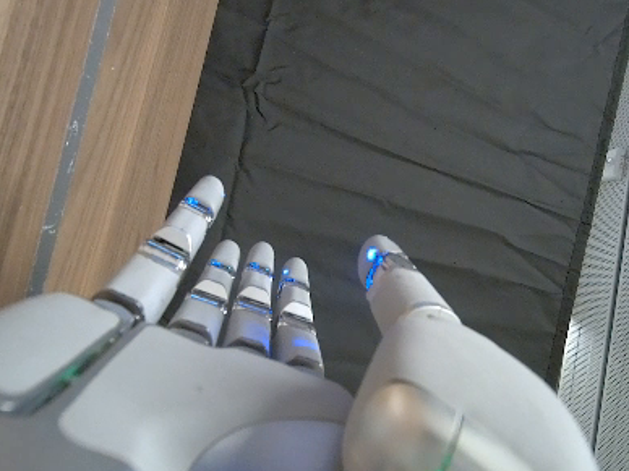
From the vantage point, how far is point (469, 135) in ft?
2.446

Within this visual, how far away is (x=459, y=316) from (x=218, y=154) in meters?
0.540

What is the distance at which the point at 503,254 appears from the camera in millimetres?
747

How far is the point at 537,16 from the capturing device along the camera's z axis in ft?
2.620

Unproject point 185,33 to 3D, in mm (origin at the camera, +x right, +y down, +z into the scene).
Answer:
(-143, -206, 413)

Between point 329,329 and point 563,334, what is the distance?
538mm

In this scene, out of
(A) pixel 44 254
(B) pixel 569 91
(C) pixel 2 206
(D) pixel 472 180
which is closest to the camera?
(C) pixel 2 206

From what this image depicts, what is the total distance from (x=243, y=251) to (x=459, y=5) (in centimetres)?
63.4

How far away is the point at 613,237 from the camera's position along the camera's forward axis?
149.7 centimetres

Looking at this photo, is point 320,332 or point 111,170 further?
point 320,332

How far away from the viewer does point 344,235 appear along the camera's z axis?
0.655 m

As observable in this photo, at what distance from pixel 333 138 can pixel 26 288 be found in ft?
1.726

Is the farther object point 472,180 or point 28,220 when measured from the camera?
point 472,180

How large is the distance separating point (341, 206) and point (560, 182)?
50.3 centimetres

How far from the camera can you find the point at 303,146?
2.098 ft

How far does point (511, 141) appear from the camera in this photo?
2.520ft

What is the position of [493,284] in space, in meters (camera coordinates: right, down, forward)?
(0.370, 0.095, 0.739)

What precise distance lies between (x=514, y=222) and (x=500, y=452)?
2.660ft

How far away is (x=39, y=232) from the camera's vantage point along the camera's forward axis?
216 mm

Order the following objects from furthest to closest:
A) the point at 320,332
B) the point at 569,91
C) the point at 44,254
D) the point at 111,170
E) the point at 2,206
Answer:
the point at 569,91, the point at 320,332, the point at 111,170, the point at 44,254, the point at 2,206

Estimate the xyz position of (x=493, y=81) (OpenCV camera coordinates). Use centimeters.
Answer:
(37.1, -29.2, 76.8)

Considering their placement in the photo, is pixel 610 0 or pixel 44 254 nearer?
pixel 44 254

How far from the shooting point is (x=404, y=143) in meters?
0.705
